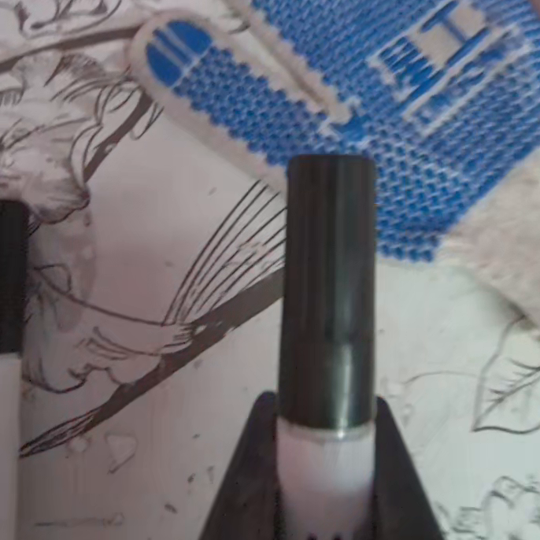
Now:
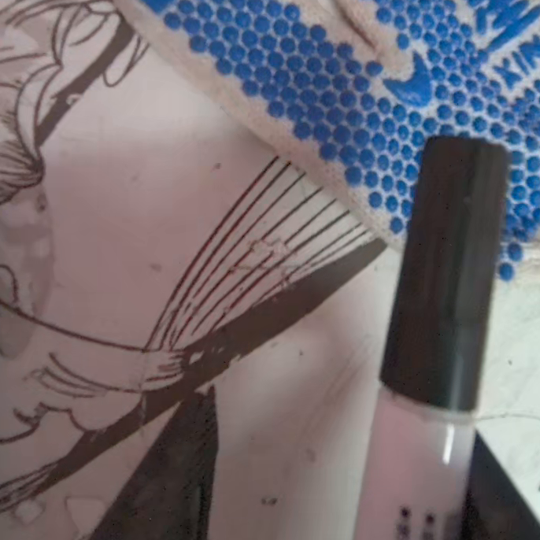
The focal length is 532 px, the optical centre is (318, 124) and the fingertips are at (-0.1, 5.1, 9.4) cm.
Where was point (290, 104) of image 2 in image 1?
[262, 143]
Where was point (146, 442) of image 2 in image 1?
[165, 392]
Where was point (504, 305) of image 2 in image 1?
[430, 286]
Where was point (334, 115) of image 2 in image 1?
[294, 148]
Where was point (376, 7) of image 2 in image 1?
[321, 75]
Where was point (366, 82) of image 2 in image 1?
[316, 125]
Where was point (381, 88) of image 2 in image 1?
[327, 129]
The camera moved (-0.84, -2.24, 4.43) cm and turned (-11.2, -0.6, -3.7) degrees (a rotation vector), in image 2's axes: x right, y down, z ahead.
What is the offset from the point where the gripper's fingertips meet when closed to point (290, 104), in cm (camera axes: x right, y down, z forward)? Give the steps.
Same point in image 1: (262, 143)
Lens distortion: small
With the camera's turn undone = (262, 143) rotated by (11.2, 0.6, 3.7) degrees = (269, 35)
Parallax in y = 35 - 104 = -69 px
Pixels from centre = 35 - 124 = -89 px
Depth = (focal length * move down - pixels from centre * move ahead) / parallax = (532 * (-2.24) - (-89) * 4.43) / (-69) = (-1191.68 - (-394.27)) / (-69) = -797.41 / (-69) = 11.6 cm
Right of the camera = (x - centre x) * depth / focal length = (290 - 318) * 11.6 / 532 = -0.6 cm
Down from the camera = (y - centre y) * depth / focal length = (104 - 124) * 11.6 / 532 = -0.4 cm
Offset = (right, down, depth) - fingertips = (-0.6, -0.4, 11.6) - (-0.1, 5.1, 9.4) = (-0.5, -5.5, 2.2) cm
Would closing now pinch that exact spot? no
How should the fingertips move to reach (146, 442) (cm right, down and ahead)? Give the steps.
Same point in image 1: (165, 392)
Lens distortion: small
With the camera's turn undone = (165, 392) rotated by (11.2, 0.6, 3.7) degrees = (169, 262)
Parallax in y = 262 - 442 = -180 px
Pixels from centre = 262 - 124 = 138 px
Depth = (focal length * move down - pixels from centre * move ahead) / parallax = (532 * (-2.24) - 138 * 4.43) / (-180) = (-1191.68 - 611.34) / (-180) = -1803.02 / (-180) = 10.0 cm
Right of the camera: about -3.2 cm
Down from the camera: about 5.6 cm
Offset = (right, down, depth) - fingertips = (-3.2, 5.6, 10.0) - (-0.1, 5.1, 9.4) = (-3.1, 0.5, 0.6) cm
Would closing now pinch that exact spot? maybe
